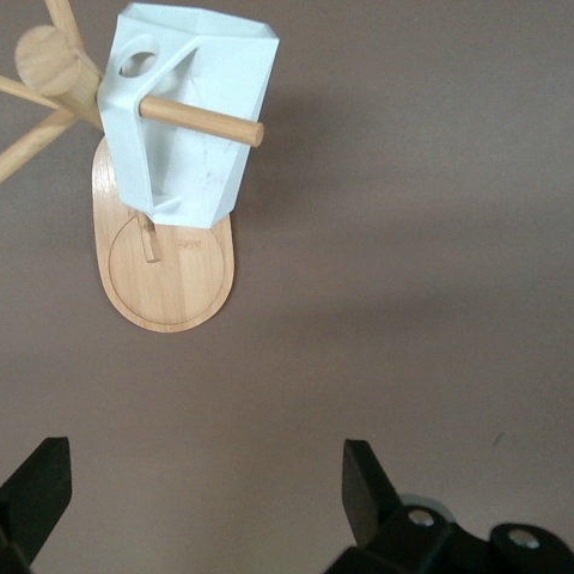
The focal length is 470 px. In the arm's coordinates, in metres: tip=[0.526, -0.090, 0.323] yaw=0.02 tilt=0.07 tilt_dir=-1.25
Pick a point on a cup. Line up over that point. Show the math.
Cup: pixel (220, 78)
Going straight down, the gripper lands at: (219, 303)
Offset right in the image ~ 0.007 m
Offset up in the image ~ 0.150 m
Image right, in the arm's axes = (cos(yaw), sin(yaw)) = (cos(0.02), sin(0.02)) = (1.000, 0.020)
Image up, in the arm's axes = (-sin(yaw), cos(yaw)) = (-0.020, 1.000)
Move = offset right * image right + offset up * image up = 0.007 * (1.000, 0.020) + 0.150 * (-0.020, 1.000) = (0.004, 0.150) m
Target = tip + move = (0.526, -0.090) + (0.004, 0.150) = (0.530, 0.060) m
Distance to move = sqrt(0.004**2 + 0.150**2) = 0.150 m
Lined up to begin with (within 0.02 m)? 0.150 >= 0.02, so no
